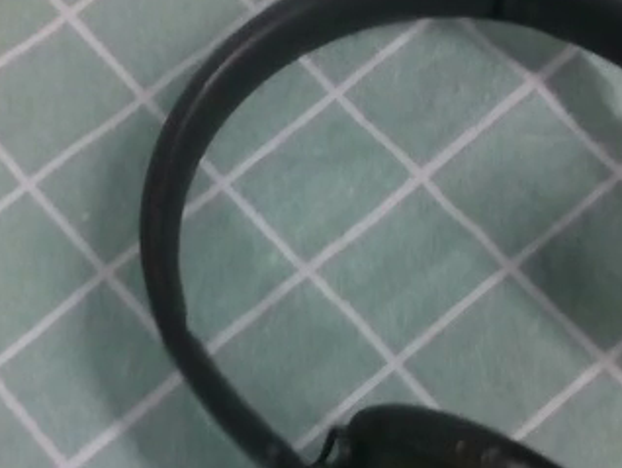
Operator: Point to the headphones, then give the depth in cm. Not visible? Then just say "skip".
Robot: <165, 218>, 33.9 cm
